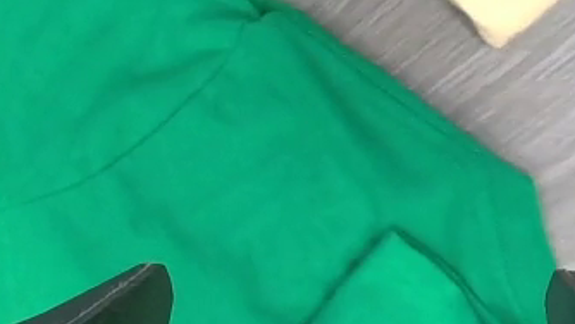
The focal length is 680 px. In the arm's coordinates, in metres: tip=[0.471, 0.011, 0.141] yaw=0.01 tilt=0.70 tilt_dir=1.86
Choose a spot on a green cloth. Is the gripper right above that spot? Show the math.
Green cloth: pixel (71, 104)
Spot straight below the gripper: (428, 186)
Gap right in the image: about -0.154 m
Gap up in the image: about 0.031 m
Image right, in the arm's axes = (cos(yaw), sin(yaw)) = (cos(0.01), sin(0.01)) = (1.000, 0.010)
Image up, in the arm's axes = (-sin(yaw), cos(yaw)) = (-0.010, 1.000)
Move = gap right * image right + gap up * image up = -0.154 * (1.000, 0.010) + 0.031 * (-0.010, 1.000) = (-0.154, 0.029) m
Target = tip + move = (0.471, 0.011) + (-0.154, 0.029) = (0.317, 0.040) m
Length of the move = sqrt((-0.154)^2 + 0.029^2) = 0.157 m
Lined up (within 0.02 m)? 0.157 >= 0.02, so no
